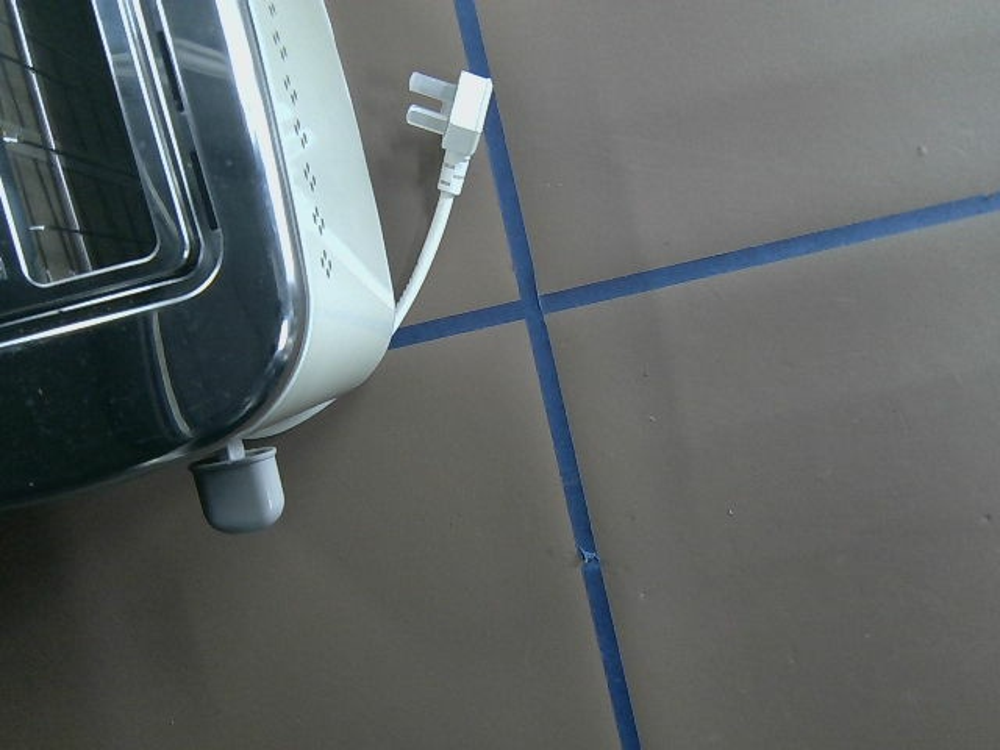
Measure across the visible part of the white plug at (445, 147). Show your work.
Actual size ≈ 4.9 cm
Edges: (441, 192), (451, 83)
Size in the image = √((451 - 441)² + (192 - 83)²) = 109 px
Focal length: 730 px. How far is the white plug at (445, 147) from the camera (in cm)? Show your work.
Distance = focal length · actual size / size in the image = 730 · 4.9 / 109 = 32.8 cm
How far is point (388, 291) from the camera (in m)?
0.34
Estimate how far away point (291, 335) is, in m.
0.19
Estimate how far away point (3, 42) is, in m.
0.21
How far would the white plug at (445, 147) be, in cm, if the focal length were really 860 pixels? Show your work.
Distance = focal length · actual size / size in the image = 860 · 4.9 / 109 = 38.7 cm
